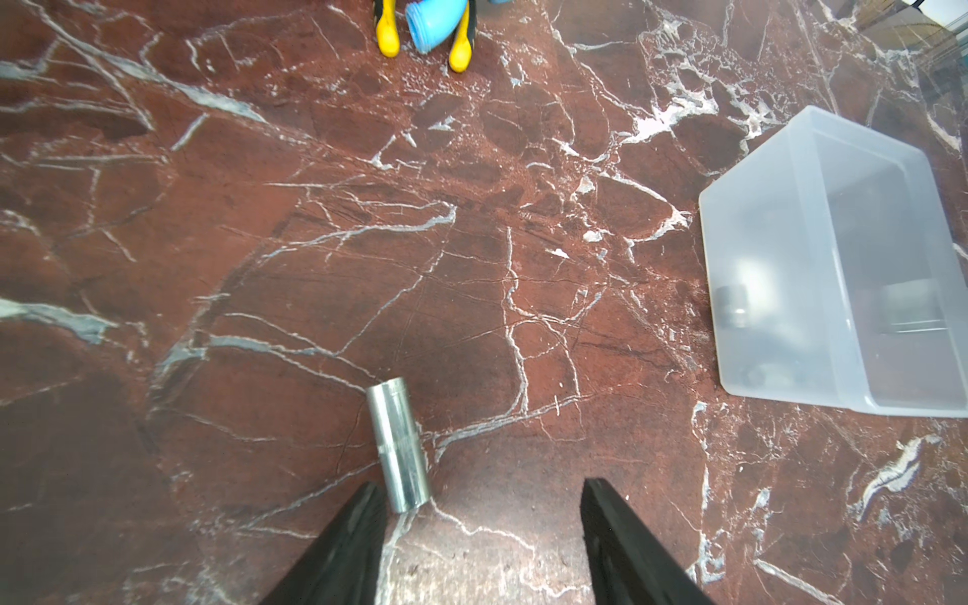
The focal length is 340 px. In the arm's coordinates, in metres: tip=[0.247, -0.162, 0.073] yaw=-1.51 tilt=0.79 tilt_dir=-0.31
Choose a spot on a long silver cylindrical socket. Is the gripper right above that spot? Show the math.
Long silver cylindrical socket: pixel (395, 427)
Where the gripper would land: (435, 456)
Error right in the image ≈ -0.020 m
Error up in the image ≈ 0.013 m
Image right, in the arm's axes = (cos(yaw), sin(yaw)) = (cos(-1.51), sin(-1.51)) = (0.061, -0.998)
Image up, in the arm's axes = (-sin(yaw), cos(yaw)) = (0.998, 0.061)
Move = error right × image right + error up × image up = -0.020 × (0.061, -0.998) + 0.013 × (0.998, 0.061) = (0.012, 0.021) m
New position = tip + move = (0.247, -0.162) + (0.012, 0.021) = (0.259, -0.141) m
Length of the move = √(0.012² + 0.021²) = 0.024 m
Lined up (within 0.02 m)? 0.024 ≥ 0.02, so no
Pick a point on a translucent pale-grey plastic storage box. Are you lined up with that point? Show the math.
Translucent pale-grey plastic storage box: pixel (838, 293)
Where the gripper would land: (435, 456)
Error right in the image ≈ 0.165 m
Error up in the image ≈ 0.067 m
Image right, in the arm's axes = (cos(yaw), sin(yaw)) = (cos(-1.51), sin(-1.51)) = (0.061, -0.998)
Image up, in the arm's axes = (-sin(yaw), cos(yaw)) = (0.998, 0.061)
Move = error right × image right + error up × image up = 0.165 × (0.061, -0.998) + 0.067 × (0.998, 0.061) = (0.077, -0.161) m
New position = tip + move = (0.247, -0.162) + (0.077, -0.161) = (0.324, -0.323) m
Length of the move = √(0.077² + (-0.161)²) = 0.178 m
Lined up (within 0.02 m)? 0.178 ≥ 0.02, so no
